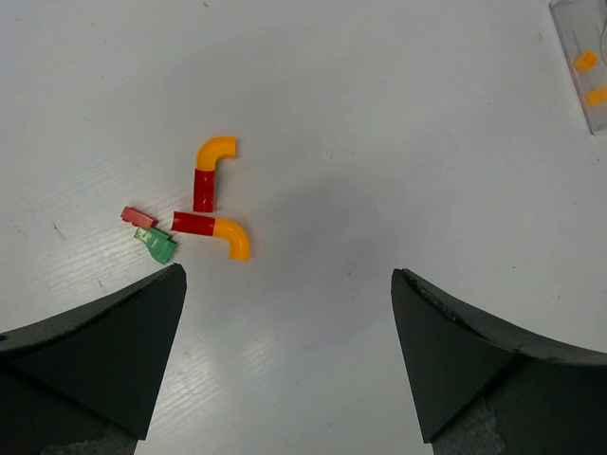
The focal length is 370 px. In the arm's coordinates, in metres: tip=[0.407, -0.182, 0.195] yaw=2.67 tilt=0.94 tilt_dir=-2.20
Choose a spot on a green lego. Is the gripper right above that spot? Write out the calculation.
Green lego: pixel (161, 246)
Spot straight below the gripper: (252, 257)
Error right in the image ~ -0.074 m
Error up in the image ~ 0.009 m
Image right, in the arm's axes = (cos(yaw), sin(yaw)) = (cos(2.67), sin(2.67)) = (-0.891, 0.454)
Image up, in the arm's axes = (-sin(yaw), cos(yaw)) = (-0.454, -0.891)
Move = error right * image right + error up * image up = -0.074 * (-0.891, 0.454) + 0.009 * (-0.454, -0.891) = (0.062, -0.042) m
Target = tip + move = (0.407, -0.182) + (0.062, -0.042) = (0.469, -0.224) m
Distance to move = sqrt(0.062**2 + (-0.042)**2) = 0.075 m
Lined up (within 0.02 m)? 0.075 >= 0.02, so no
